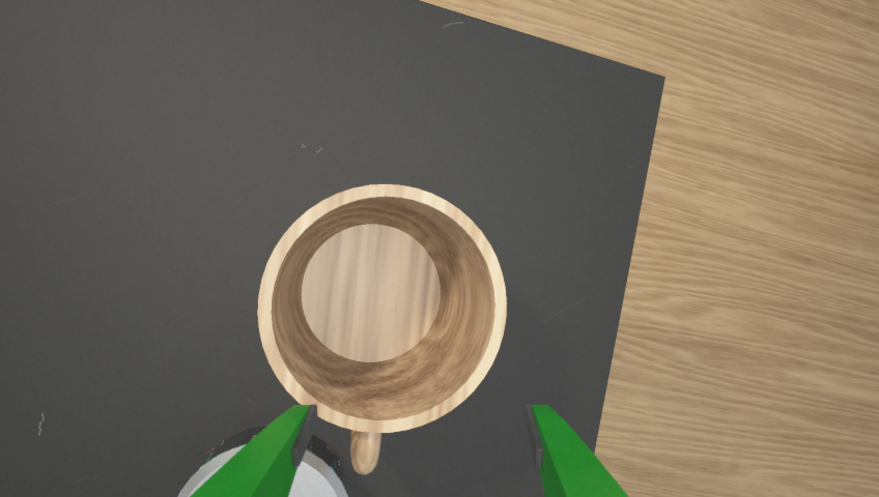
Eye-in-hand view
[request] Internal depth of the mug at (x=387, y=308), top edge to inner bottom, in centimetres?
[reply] About 8 cm.
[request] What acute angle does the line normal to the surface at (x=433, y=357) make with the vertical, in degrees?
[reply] About 85 deg.
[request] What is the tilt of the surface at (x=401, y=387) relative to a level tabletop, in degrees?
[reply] About 87 deg.
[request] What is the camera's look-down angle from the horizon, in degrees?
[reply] About 79 deg.
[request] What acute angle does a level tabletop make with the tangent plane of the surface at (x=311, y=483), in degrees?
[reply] About 0 deg.
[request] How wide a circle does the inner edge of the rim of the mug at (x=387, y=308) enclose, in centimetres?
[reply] About 9 cm.
